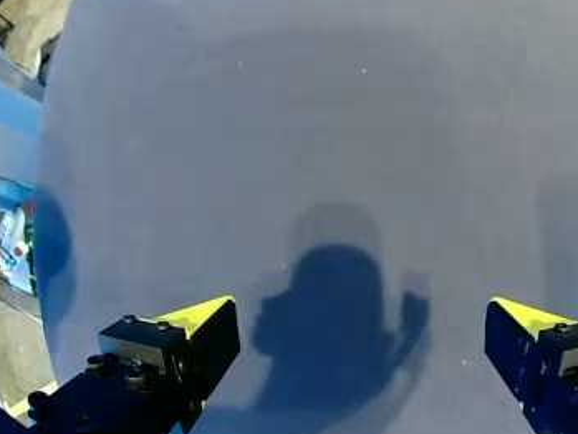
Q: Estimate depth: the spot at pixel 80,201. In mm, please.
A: Around 300 mm.
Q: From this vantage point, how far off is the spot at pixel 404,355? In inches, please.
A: Around 9.9 in.
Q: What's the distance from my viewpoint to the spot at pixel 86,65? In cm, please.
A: Its depth is about 31.2 cm.
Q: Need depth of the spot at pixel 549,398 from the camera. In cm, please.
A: Roughly 5.8 cm from the viewpoint.
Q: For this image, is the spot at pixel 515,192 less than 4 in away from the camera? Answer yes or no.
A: No
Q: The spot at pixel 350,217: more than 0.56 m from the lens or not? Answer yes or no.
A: No
